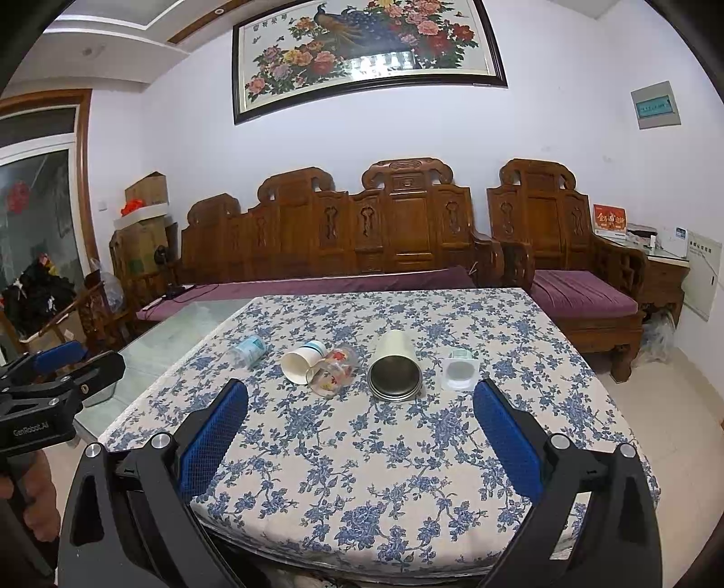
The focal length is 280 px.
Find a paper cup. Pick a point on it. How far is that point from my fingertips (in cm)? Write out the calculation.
Where the fingertips would meet: at (362, 382), depth: about 12.9 cm
Paper cup: at (297, 362), depth: about 51.2 cm
Forward = object depth - fingertip depth = 51.2 - 12.9 = 38.3 cm
Right of the fingertips: about -12.0 cm
Down from the fingertips: about 7.2 cm
Straight-line distance = sqrt(forward^2 + right^2 + down^2) = sqrt(38.3^2 + (-12.0)^2 + 7.2^2) = 40.8 cm
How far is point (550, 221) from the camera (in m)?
1.294
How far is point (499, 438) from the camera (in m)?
0.085
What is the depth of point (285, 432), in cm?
40.3
